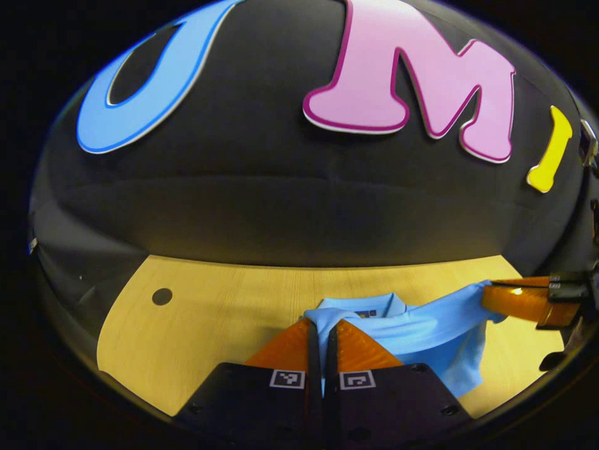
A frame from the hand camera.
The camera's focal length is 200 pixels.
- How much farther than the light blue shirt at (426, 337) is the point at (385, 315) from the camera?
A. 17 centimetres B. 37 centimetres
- A
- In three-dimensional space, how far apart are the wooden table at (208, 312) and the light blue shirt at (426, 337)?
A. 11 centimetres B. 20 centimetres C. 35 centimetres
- C
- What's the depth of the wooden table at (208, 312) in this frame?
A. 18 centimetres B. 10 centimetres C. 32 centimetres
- C
